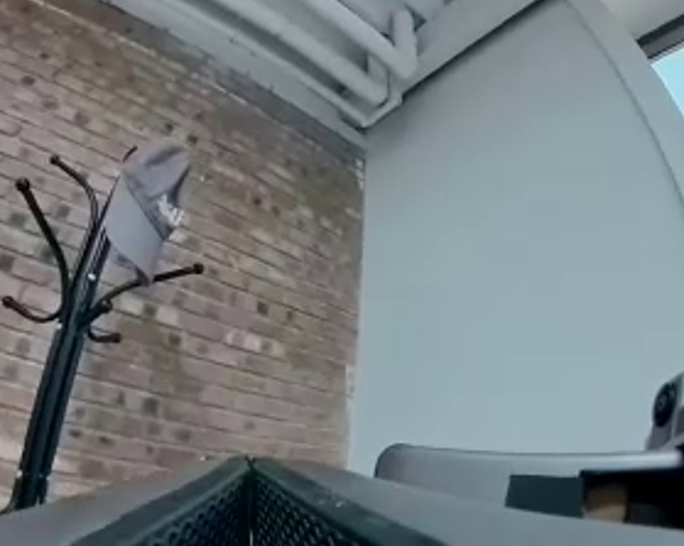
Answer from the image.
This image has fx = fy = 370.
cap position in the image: (150, 197)
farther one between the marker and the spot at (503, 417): marker not visible
